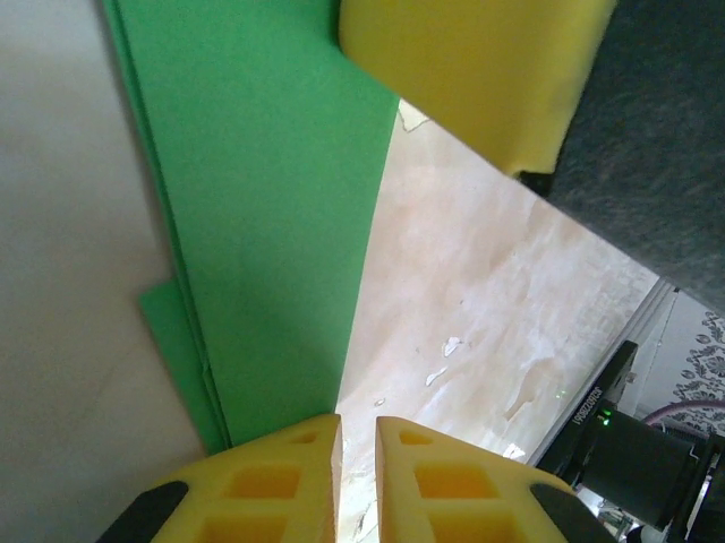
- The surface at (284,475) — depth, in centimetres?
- Estimated at 7.2 cm.
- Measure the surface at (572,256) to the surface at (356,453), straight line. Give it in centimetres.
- The distance is about 13.3 cm.
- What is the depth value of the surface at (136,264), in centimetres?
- Approximately 5.8 cm.
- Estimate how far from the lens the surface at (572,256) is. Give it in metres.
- That's 0.191 m.
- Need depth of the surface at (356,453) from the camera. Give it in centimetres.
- Roughly 11.4 cm.
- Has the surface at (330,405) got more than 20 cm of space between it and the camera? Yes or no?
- No
